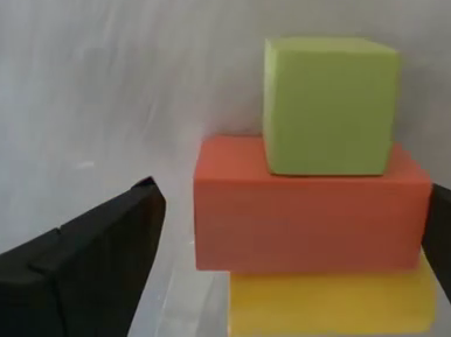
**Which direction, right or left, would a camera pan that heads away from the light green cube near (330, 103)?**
left

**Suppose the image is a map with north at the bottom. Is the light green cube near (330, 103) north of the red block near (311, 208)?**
no

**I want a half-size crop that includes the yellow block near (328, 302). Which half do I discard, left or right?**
left

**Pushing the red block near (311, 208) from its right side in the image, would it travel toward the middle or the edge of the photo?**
the middle

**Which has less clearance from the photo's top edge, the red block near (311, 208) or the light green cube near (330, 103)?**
the light green cube

